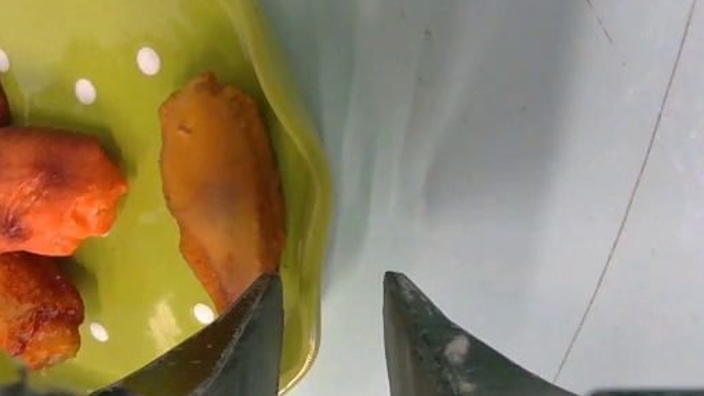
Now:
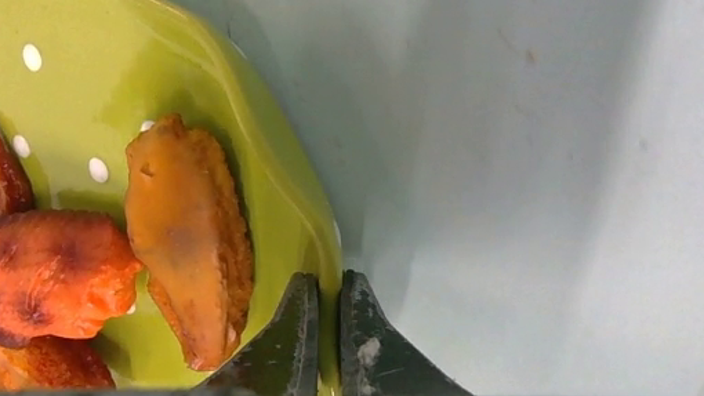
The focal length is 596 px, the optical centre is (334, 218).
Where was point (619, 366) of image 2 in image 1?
[513, 304]
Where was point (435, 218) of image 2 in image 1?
[354, 180]
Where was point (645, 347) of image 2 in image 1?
[533, 286]
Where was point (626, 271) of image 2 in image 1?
[514, 219]
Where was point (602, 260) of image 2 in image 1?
[495, 211]
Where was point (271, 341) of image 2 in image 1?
on the gripper
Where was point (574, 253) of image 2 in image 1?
[472, 206]
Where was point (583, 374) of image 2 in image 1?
[484, 313]
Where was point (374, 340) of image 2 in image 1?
on the gripper
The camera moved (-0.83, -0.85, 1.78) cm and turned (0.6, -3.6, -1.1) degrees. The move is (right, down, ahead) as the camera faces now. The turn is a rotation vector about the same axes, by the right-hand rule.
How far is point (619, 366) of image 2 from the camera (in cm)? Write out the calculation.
In image 1: (513, 304)
Lens distortion: small
With the camera's turn undone = (513, 304) rotated by (-0.6, 3.6, 1.1) degrees = (553, 316)
Parallax in x = 553 − 619 = -66 px
Pixels from centre = 553 − 334 = 219 px
Depth = (focal length × move right − pixels from centre × move ahead) / parallax = (596 × (-0.83) − 219 × 1.78) / (-66) = (-494.68 − 389.82) / (-66) = -884.5 / (-66) = 13.4 cm
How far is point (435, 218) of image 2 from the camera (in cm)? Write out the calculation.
In image 1: (354, 180)
Lens distortion: small
With the camera's turn undone = (354, 180) rotated by (-0.6, 3.6, 1.1) degrees = (392, 187)
Parallax in x = 392 − 435 = -43 px
Pixels from centre = 392 − 334 = 58 px
Depth = (focal length × move right − pixels from centre × move ahead) / parallax = (596 × (-0.83) − 58 × 1.78) / (-43) = (-494.68 − 103.24) / (-43) = -597.92 / (-43) = 13.9 cm
